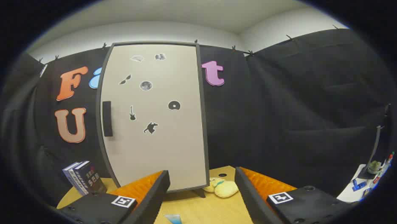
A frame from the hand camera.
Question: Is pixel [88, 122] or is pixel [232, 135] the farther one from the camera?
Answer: Pixel [232, 135].

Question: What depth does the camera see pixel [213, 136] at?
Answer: 119 cm.

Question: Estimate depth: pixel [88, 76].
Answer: 86 cm.

